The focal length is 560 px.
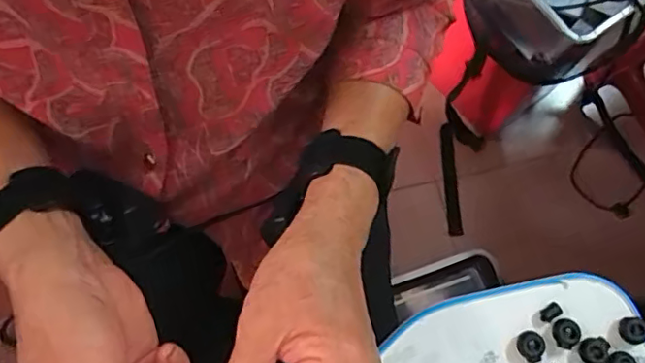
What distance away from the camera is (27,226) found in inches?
12.54

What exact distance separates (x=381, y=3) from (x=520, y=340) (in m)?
0.241

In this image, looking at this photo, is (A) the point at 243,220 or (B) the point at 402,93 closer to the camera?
(B) the point at 402,93

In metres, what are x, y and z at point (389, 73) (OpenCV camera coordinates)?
(0.044, -0.071, 0.362)

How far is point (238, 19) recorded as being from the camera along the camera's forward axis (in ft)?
1.089

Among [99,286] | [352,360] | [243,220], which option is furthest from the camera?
[243,220]

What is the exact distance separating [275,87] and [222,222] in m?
0.205

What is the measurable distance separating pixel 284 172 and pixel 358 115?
148 millimetres

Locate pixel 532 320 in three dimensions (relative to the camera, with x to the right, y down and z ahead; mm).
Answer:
(143, 94, 386)

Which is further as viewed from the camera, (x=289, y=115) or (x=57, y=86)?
(x=289, y=115)

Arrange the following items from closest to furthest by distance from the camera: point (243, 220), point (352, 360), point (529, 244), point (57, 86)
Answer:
point (352, 360), point (57, 86), point (243, 220), point (529, 244)

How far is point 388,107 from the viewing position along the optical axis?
355mm

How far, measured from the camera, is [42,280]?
0.290 m

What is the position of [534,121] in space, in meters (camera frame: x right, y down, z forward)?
(0.440, -0.124, 1.146)

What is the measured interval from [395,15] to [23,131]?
249 mm

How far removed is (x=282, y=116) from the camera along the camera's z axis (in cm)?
44.3

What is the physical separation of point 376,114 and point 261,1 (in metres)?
0.098

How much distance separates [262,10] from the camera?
32.9 cm

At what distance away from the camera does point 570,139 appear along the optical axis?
1.115 metres

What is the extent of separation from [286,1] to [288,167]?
0.622ft

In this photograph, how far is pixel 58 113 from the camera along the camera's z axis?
357 millimetres

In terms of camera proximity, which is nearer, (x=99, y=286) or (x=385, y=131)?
(x=99, y=286)

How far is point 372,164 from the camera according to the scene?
0.330 meters
